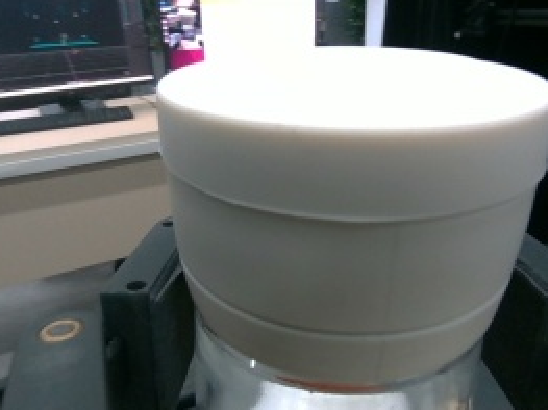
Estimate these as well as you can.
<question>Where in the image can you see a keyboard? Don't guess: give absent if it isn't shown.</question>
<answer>(61, 119)</answer>
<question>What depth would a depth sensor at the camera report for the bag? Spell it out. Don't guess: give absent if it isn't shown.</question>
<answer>absent</answer>
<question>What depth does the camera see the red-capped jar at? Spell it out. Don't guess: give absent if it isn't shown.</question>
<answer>absent</answer>
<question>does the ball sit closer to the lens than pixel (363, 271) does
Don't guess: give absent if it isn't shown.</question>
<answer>absent</answer>
